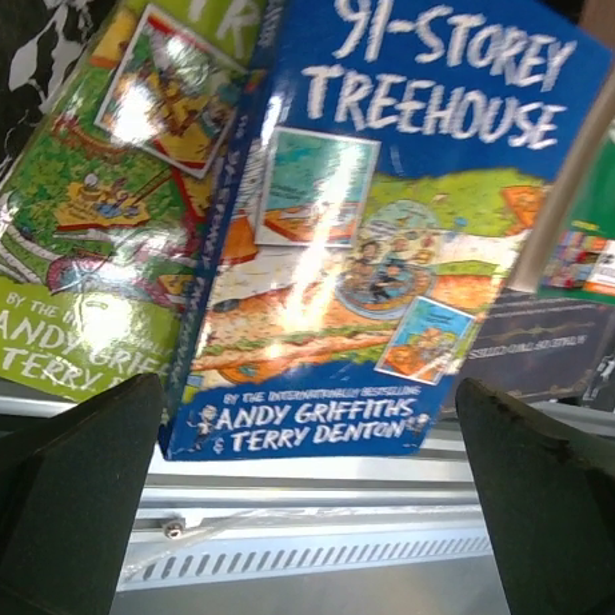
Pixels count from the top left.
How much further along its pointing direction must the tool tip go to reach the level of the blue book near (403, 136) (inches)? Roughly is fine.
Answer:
Approx. 3 inches.
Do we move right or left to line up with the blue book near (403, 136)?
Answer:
Right.
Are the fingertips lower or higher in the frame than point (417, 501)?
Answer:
Higher.
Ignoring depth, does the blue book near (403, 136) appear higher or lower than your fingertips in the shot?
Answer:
Higher.
